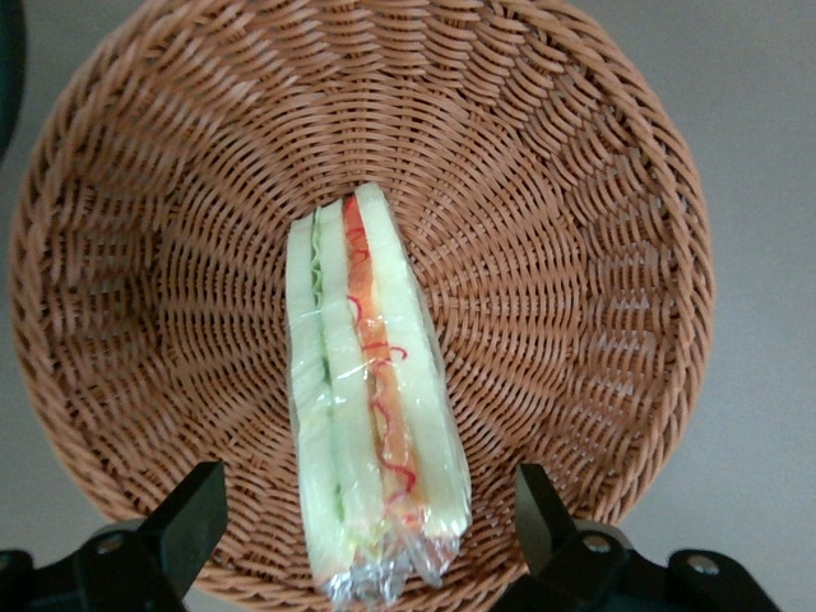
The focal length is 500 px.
Prompt: Please say if the reddish-brown wicker basket at (575, 255) is on the left or right of the tool.
Response: Right.

Prompt: Along the gripper's pointing direction, would the reddish-brown wicker basket at (575, 255) lie beyond a 62 millimeters advance? (yes/no)
Response: Yes.

Prompt: In the gripper frame, where vertically is the reddish-brown wicker basket at (575, 255) compared with the gripper's line of pointing?
Response: Up by 66 millimeters.

Prompt: How far is the sandwich at (367, 407) from the fingertips, broken down into sideways, up-down and forward-back?
Response: Left by 2 millimeters, up by 23 millimeters and back by 2 millimeters.

